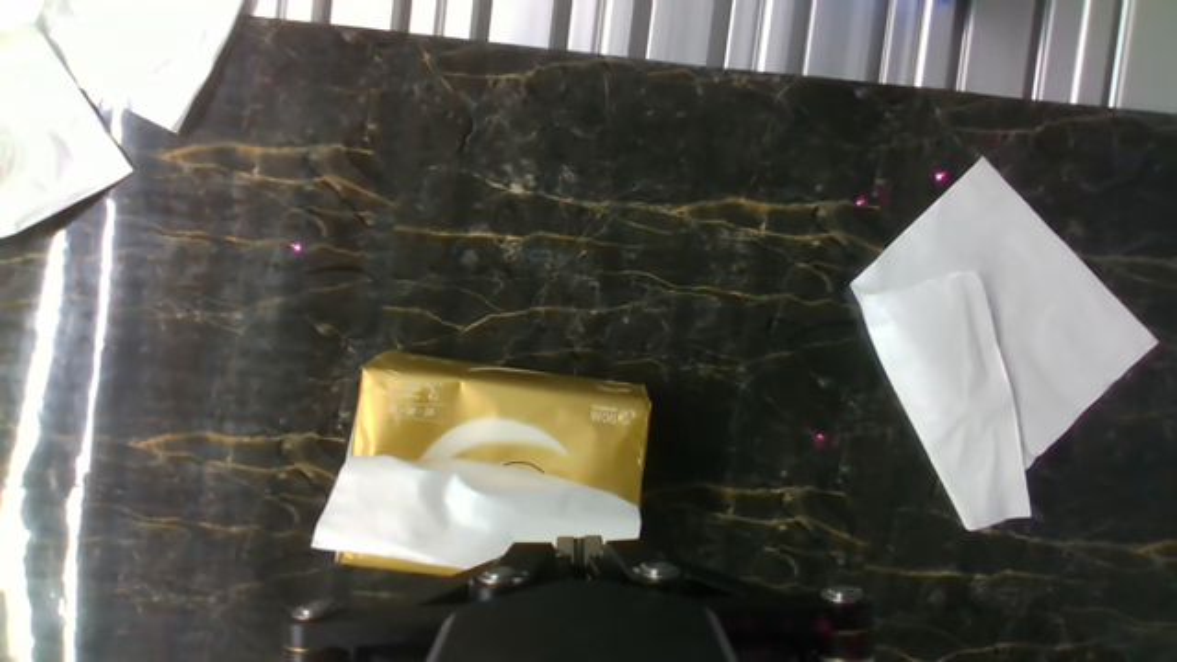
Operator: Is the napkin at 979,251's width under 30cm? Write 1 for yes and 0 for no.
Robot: 1
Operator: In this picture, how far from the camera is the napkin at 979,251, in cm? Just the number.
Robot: 42.3
